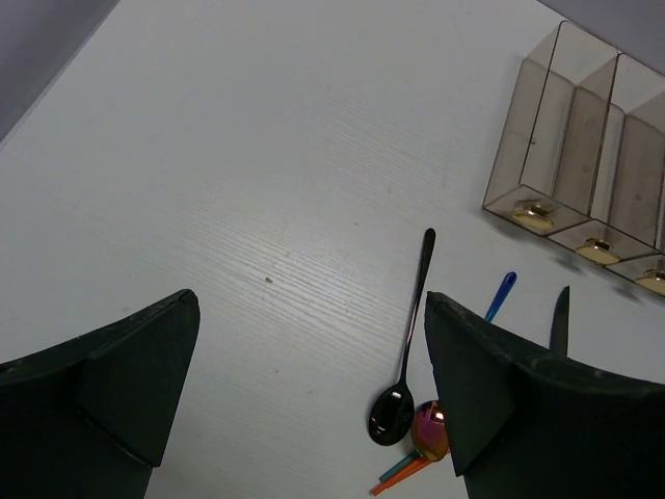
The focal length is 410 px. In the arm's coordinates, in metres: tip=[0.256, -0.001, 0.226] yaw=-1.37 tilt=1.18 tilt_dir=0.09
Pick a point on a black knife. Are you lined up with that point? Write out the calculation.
Black knife: at (562, 309)
Spot straight below the gripper: (252, 339)
Error right in the image ≈ 0.322 m
Error up in the image ≈ 0.039 m
Image right, in the arm's axes = (cos(yaw), sin(yaw)) = (cos(-1.37), sin(-1.37)) = (0.199, -0.980)
Image up, in the arm's axes = (-sin(yaw), cos(yaw)) = (0.980, 0.199)
Move = error right × image right + error up × image up = 0.322 × (0.199, -0.980) + 0.039 × (0.980, 0.199) = (0.102, -0.308) m
Goal = tip + move = (0.256, -0.001) + (0.102, -0.308) = (0.358, -0.309) m
Distance to move = √(0.102² + (-0.308)²) = 0.324 m
Lined up (within 0.02 m)? 0.324 ≥ 0.02, so no
